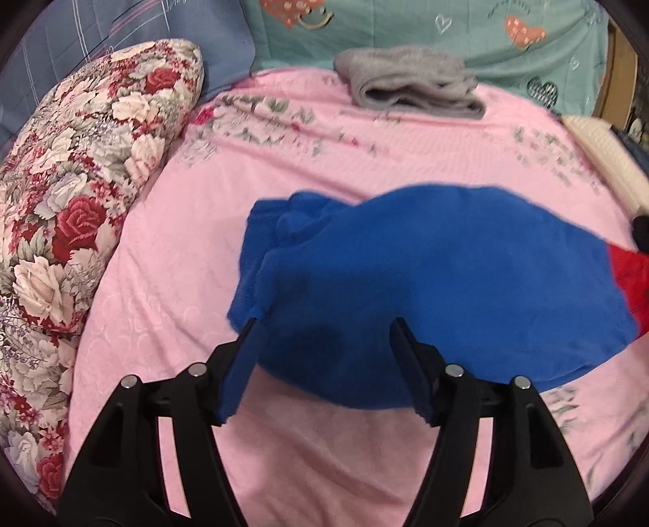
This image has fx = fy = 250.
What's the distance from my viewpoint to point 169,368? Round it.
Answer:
0.15 m
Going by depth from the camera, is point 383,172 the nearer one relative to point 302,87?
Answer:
yep
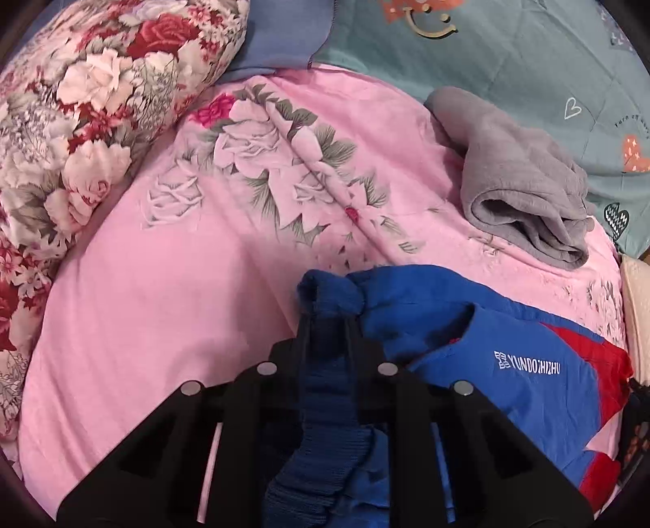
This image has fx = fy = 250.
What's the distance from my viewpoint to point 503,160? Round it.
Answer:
0.15 m
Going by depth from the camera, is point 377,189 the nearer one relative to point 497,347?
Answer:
nope
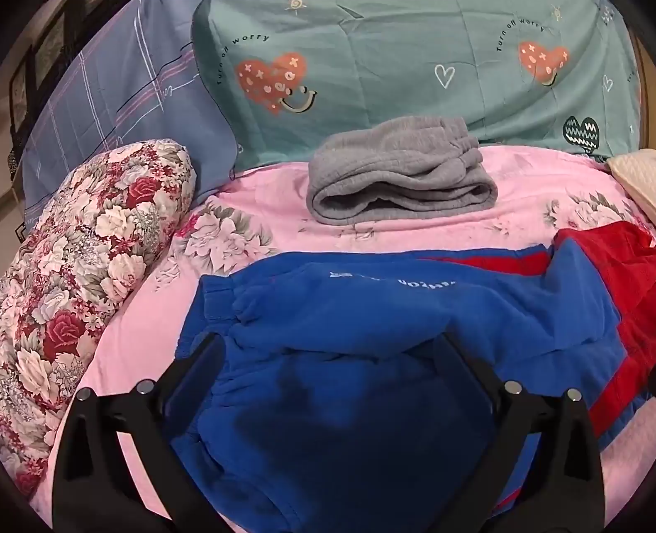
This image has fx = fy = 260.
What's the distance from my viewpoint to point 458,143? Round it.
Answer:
0.26 m
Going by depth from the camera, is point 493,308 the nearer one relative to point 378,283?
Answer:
yep
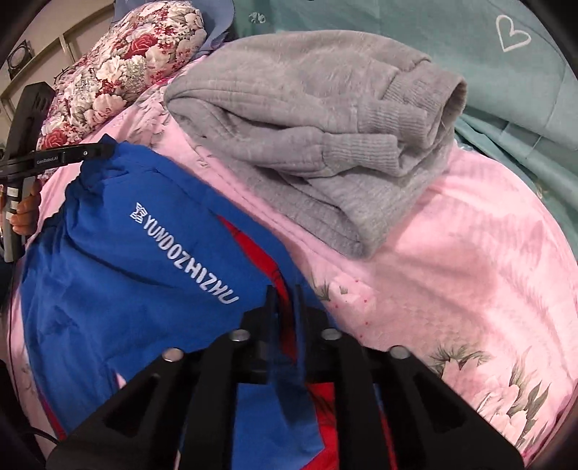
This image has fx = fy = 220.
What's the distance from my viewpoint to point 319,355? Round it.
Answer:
0.07 m
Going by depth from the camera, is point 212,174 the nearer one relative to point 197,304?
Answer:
nope
